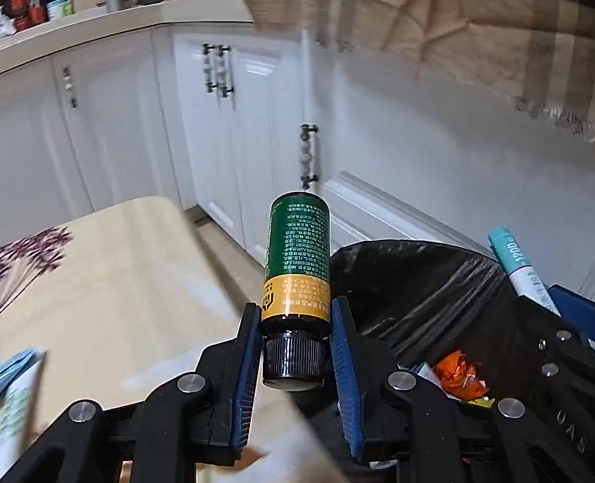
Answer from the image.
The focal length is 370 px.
Question: is the spot at (285,327) closer than 7.3 centimeters to the camera
(A) No
(B) Yes
Answer: (A) No

Question: Is the spot at (384,383) nearer to the point the photo was taken from than the spot at (506,294)?
(A) No
(B) Yes
Answer: (B) Yes

Question: Give the depth of the spot at (445,58) relative to the camera.
(A) 14 centimeters
(B) 4 centimeters
(C) 28 centimeters
(D) 7 centimeters
Answer: (C) 28 centimeters

